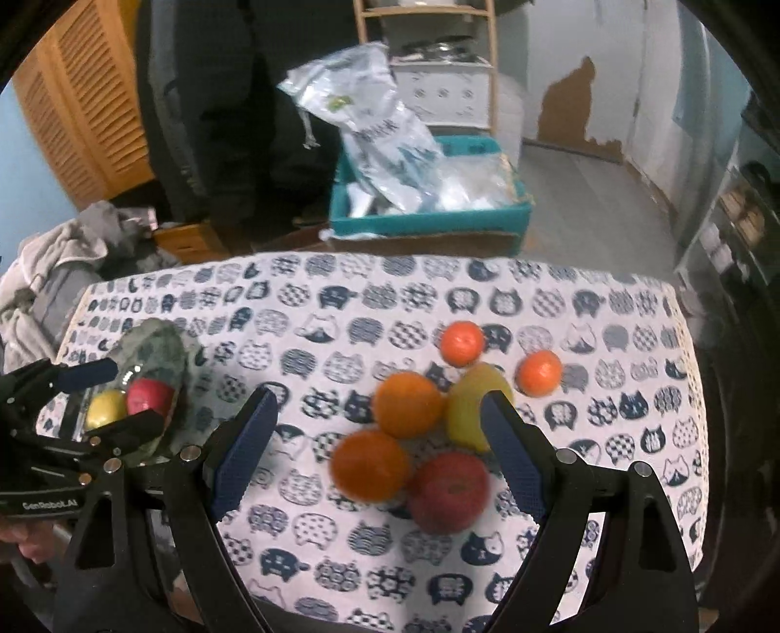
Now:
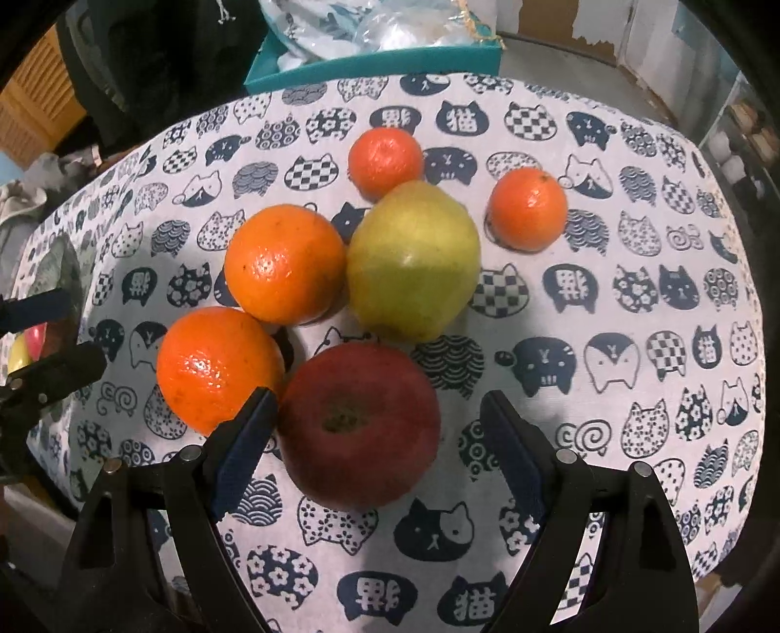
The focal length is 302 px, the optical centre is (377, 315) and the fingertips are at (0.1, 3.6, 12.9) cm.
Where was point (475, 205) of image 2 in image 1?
[509, 366]
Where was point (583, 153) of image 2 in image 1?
[580, 321]
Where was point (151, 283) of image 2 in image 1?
[286, 396]
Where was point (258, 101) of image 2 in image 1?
[361, 261]
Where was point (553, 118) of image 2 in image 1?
[563, 298]
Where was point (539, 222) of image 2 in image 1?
[544, 384]
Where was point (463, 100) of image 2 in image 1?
[507, 287]
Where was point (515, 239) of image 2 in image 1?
[530, 391]
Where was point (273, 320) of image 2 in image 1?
[401, 437]
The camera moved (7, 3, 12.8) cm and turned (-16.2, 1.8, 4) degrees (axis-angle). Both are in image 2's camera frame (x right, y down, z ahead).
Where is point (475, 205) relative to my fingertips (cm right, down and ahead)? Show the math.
Same point in image 1: (509, 366)
Lens distortion: too large to triangulate
Depth by eye ≈ 17.6 cm
Right of the camera ≈ 6.2 cm
Down from the camera ≈ -7.0 cm
From the fingertips = (right, down, depth) - fingertips = (6.2, -7.0, 17.6) - (0.1, 3.6, 12.9) = (6.1, -10.6, 4.7) cm
Between the fingers? no
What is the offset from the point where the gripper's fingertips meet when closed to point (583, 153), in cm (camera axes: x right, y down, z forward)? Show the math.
Same point in image 1: (580, 321)
Lens distortion: too large to triangulate
Depth by eye ≈ 16.4 cm
Right of the camera ≈ 15.7 cm
Down from the camera ≈ -12.3 cm
From the fingertips = (right, down, depth) - fingertips = (15.7, -12.3, 16.4) - (0.1, 3.6, 12.9) = (15.6, -15.9, 3.5) cm
Between the fingers? no
